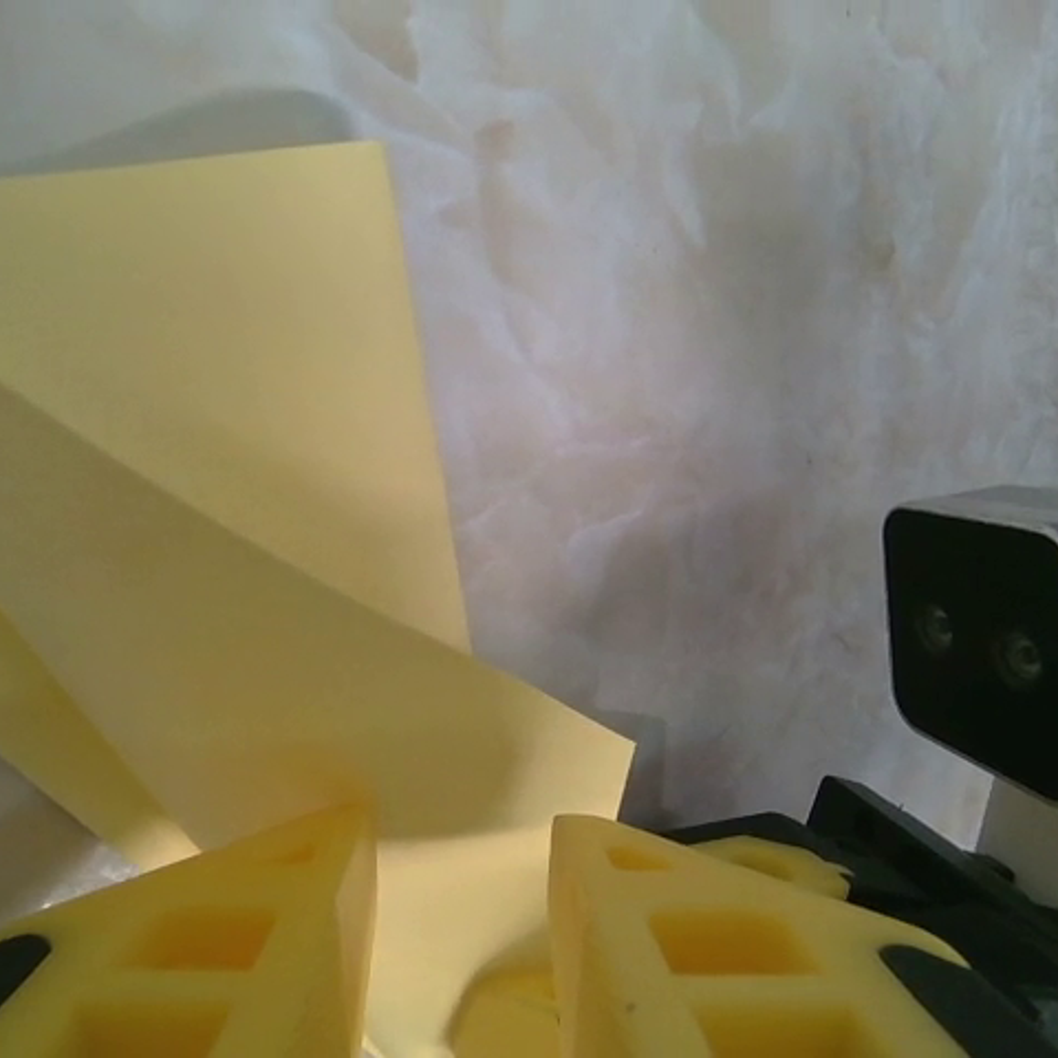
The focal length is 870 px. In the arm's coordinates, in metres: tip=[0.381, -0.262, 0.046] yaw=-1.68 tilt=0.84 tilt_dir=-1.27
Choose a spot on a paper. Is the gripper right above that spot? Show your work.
Paper: pixel (256, 695)
Where the gripper would land: (331, 784)
Offset right in the image ≈ -0.011 m
Offset up in the image ≈ 0.015 m
Image right, in the arm's axes = (cos(yaw), sin(yaw)) = (cos(-1.68), sin(-1.68)) = (-0.109, -0.994)
Image up, in the arm's axes = (-sin(yaw), cos(yaw)) = (0.994, -0.109)
Move = offset right · image right + offset up · image up = -0.011 · (-0.109, -0.994) + 0.015 · (0.994, -0.109) = (0.016, 0.009) m
Goal = tip + move = (0.381, -0.262) + (0.016, 0.009) = (0.397, -0.253) m
Distance to move = √(0.016² + 0.009²) = 0.018 m
Lined up (within 0.02 m)? 0.018 < 0.02, so yes
